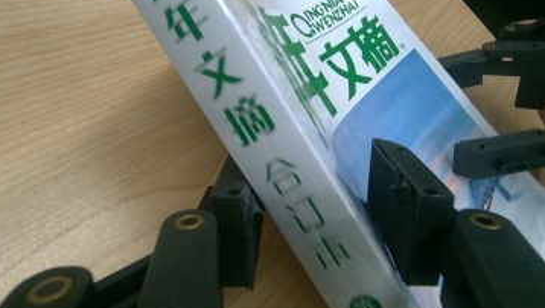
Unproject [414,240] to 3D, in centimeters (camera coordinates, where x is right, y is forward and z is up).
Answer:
(3.1, 7.2, -1.9)

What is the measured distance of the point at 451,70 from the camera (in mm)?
205

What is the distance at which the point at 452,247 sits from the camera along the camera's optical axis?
65 millimetres

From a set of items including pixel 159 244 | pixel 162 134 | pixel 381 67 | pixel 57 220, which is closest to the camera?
pixel 159 244

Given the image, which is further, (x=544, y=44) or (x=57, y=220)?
(x=544, y=44)

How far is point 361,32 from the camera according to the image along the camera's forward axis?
181 mm

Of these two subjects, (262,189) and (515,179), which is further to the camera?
(515,179)

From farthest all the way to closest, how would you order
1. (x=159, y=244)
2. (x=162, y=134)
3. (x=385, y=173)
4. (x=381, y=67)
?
(x=381, y=67)
(x=162, y=134)
(x=385, y=173)
(x=159, y=244)

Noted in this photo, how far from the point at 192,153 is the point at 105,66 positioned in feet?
0.162

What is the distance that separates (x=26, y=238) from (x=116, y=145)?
0.130 ft

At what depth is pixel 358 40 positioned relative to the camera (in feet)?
0.587

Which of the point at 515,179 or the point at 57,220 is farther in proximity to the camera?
the point at 515,179

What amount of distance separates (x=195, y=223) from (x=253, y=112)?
0.027 meters

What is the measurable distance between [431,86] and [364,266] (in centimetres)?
15.2

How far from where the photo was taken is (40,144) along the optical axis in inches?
4.48

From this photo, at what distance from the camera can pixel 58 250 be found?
4.10 inches

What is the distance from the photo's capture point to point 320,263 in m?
0.080

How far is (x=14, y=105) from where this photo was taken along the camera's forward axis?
11.5 centimetres

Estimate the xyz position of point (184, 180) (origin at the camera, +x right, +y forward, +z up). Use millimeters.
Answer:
(-34, 130, -10)

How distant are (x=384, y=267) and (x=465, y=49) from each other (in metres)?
0.285

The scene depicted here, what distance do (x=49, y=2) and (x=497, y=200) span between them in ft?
0.782

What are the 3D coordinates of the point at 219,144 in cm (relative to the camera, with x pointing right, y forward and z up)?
(-2.2, 14.3, 0.4)

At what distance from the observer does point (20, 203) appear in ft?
0.344
